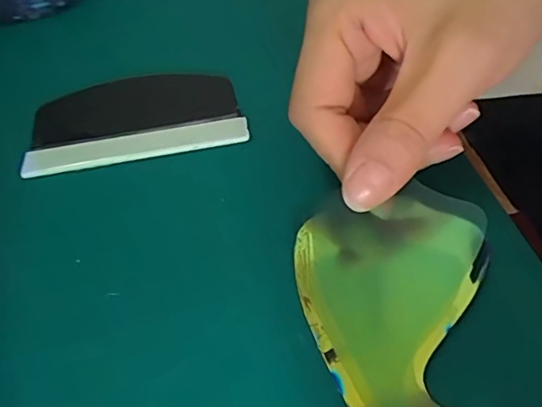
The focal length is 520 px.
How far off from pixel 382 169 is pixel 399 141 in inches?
0.40

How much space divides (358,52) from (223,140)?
7.0cm

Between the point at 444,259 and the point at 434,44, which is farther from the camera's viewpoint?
the point at 444,259

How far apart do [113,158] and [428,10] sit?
0.132 meters

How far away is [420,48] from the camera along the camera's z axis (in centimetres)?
16.5

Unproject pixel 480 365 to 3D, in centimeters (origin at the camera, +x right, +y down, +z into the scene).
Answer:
(6.3, 4.9, 15.7)

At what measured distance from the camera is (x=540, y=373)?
0.158m

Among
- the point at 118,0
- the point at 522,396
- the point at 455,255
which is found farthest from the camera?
the point at 118,0

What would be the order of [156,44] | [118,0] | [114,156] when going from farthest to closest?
[156,44], [118,0], [114,156]

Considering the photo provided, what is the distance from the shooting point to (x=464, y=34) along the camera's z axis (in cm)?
16.0

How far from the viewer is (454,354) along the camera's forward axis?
15.9 cm

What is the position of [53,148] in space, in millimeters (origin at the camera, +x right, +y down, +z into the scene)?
(-91, -23, 217)

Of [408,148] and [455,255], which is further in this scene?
[455,255]

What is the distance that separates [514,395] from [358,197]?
7.4 centimetres

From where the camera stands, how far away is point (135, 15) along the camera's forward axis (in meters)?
0.318

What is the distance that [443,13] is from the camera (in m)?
0.164

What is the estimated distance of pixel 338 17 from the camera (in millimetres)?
167

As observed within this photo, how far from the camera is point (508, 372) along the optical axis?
157 millimetres

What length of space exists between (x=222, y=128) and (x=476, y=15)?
0.351 ft

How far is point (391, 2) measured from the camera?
16.6cm

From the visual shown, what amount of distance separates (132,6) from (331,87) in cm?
19.1

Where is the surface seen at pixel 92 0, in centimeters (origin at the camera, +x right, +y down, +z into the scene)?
(-10.2, -11.6, 29.8)

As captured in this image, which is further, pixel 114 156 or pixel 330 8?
pixel 114 156
